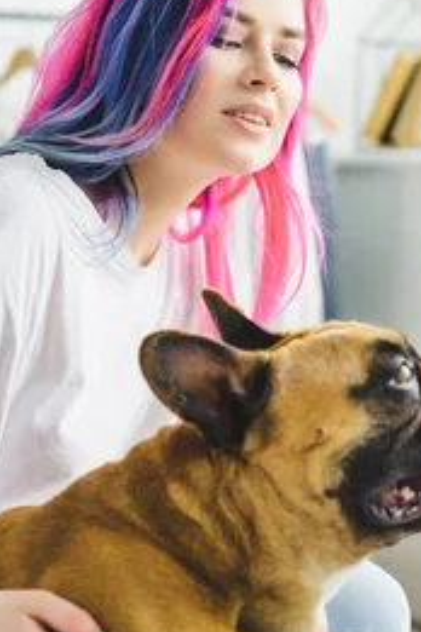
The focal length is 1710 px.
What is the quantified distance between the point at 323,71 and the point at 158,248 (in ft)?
8.28

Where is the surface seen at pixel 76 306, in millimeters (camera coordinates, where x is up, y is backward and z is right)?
(8, -1352, -106)

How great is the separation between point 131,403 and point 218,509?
1.22ft

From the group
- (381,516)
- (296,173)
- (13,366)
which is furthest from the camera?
(296,173)

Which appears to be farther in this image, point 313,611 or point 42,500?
point 42,500

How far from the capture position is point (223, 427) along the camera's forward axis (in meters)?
1.09

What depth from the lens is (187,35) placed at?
4.49 ft

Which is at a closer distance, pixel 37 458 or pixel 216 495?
pixel 216 495

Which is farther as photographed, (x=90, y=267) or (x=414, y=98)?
(x=414, y=98)

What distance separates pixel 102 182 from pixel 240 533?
43 centimetres

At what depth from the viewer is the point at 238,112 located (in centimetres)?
141

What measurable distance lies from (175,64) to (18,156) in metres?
0.15

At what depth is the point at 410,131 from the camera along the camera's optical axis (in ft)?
11.9

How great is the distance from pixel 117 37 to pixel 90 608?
53cm

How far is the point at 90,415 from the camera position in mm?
1411

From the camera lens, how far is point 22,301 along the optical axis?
1.29 meters

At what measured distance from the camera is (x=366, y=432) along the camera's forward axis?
107 centimetres

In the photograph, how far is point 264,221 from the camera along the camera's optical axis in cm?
164

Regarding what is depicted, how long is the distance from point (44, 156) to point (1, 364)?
0.20 metres

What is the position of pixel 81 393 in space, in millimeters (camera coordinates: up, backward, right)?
(-62, -1378, -104)

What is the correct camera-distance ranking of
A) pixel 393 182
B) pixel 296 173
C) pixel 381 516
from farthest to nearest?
pixel 393 182, pixel 296 173, pixel 381 516

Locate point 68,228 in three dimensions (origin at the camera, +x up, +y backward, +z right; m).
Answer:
(0.07, -1.35, -0.11)

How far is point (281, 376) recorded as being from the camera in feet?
3.59
